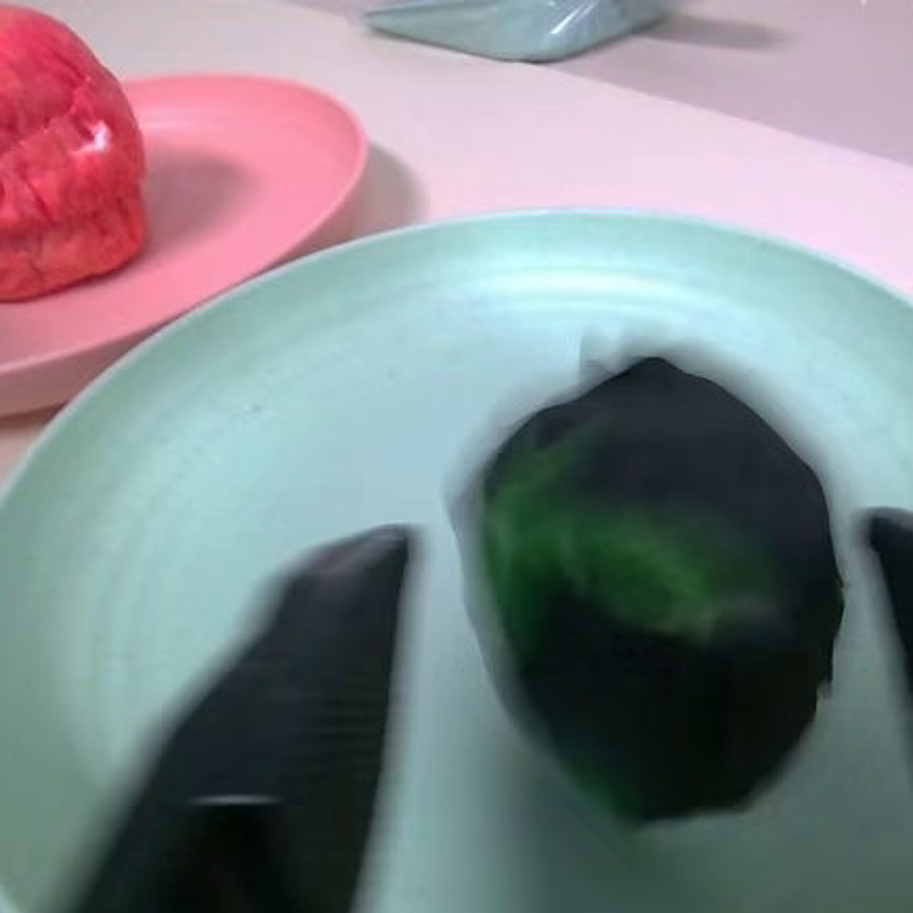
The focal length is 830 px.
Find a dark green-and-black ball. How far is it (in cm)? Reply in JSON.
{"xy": [651, 588], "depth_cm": 8.1}
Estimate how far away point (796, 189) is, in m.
0.276
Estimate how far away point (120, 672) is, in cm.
15.0
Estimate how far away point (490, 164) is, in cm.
30.3
